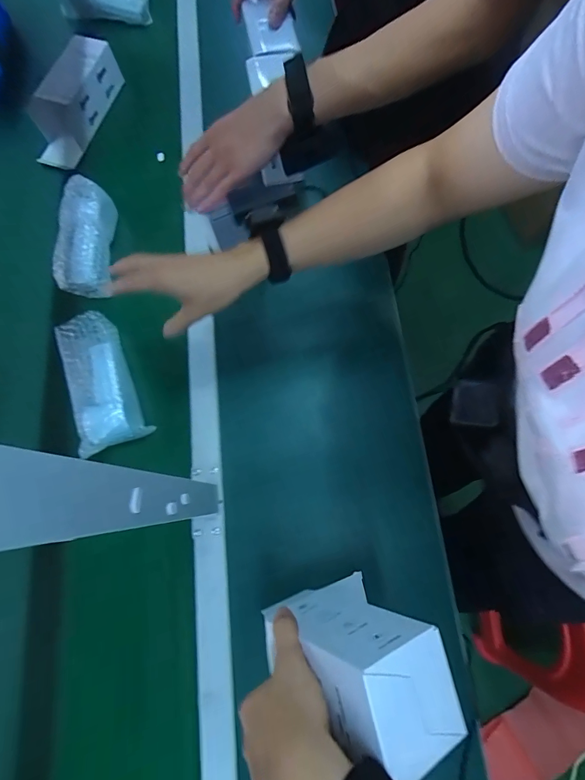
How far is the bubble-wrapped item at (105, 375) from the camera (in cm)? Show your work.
Endpoints: (71, 318), (119, 444)
Physical size ≈ 19.5 cm
Size in pixels = √((119 - 71)² + (444 - 318)²) = 135 px
Focal length ≈ 380 px
Depth = focal length · physical size / size in pixels = 380 · 19.5 / 135 = 54.9 cm
